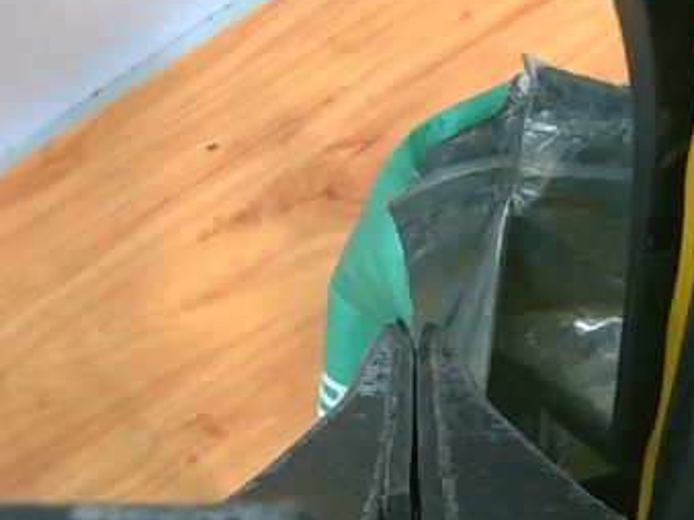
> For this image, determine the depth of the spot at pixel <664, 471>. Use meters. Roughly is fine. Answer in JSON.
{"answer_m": 0.13}
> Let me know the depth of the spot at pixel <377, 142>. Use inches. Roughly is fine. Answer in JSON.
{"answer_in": 22}
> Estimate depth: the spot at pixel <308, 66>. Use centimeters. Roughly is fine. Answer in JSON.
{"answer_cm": 59}
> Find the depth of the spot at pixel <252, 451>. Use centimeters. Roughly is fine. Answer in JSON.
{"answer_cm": 52}
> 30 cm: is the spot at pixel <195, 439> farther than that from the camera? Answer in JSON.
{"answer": true}
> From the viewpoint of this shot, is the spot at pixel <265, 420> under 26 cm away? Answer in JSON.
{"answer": false}
